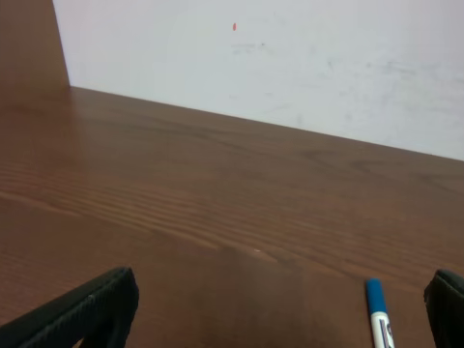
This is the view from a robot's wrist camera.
Input: Which way does the blue cap at [377, 305] travel if it's shoved outward, away from the photo's middle, right or left?
(A) left
(B) right
Output: B
Input: As seen from the camera, a string stretched from the gripper to the blue cap at [377, 305] would run in which direction, right or left?
(A) left
(B) right
Output: B
Input: To push the blue marker at [381, 329] aside, should the gripper travel along the right or left part of the frame?
(A) left
(B) right
Output: B
